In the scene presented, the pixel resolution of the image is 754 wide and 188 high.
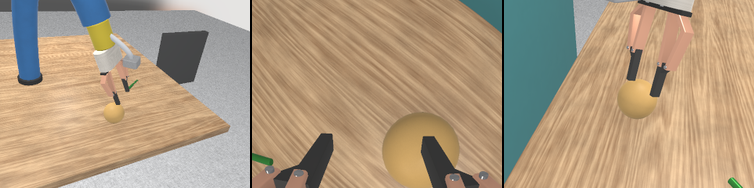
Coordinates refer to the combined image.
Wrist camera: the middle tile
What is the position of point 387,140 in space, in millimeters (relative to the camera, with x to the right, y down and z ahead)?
(8, 37, 155)

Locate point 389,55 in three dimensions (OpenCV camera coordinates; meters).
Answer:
(0.013, -0.041, 0.210)

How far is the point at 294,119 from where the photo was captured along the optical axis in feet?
0.74

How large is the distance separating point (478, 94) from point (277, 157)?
0.25 metres

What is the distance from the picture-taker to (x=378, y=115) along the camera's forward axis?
207mm

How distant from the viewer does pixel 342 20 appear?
0.732ft

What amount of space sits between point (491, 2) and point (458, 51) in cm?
60.2

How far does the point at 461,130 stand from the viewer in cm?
19.0

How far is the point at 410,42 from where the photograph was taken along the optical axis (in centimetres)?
20.6

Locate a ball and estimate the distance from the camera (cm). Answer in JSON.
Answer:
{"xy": [408, 147], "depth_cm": 13.7}

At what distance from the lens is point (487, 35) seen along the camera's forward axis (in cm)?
19.0

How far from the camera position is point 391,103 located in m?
0.21

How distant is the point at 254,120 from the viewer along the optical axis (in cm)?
23.9
